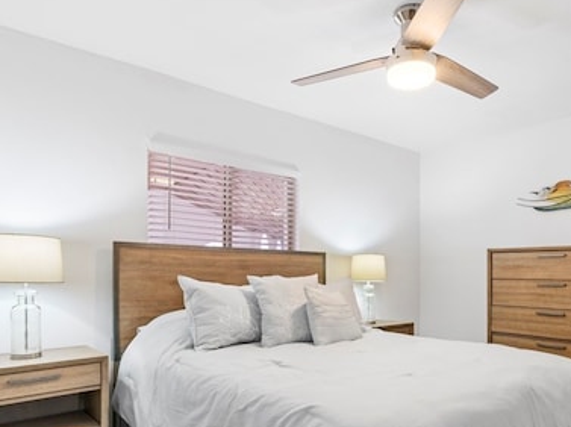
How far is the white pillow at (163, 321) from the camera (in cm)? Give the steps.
Edge pixels: (136, 329), (193, 342)
Physical size ≈ 32.8 cm
Apparent size = √((193 - 136)² + (342 - 329)²) = 58 px
Focal length ≈ 450 px
Depth = focal length × physical size / apparent size = 450 × 32.8 / 58 = 254.5 cm
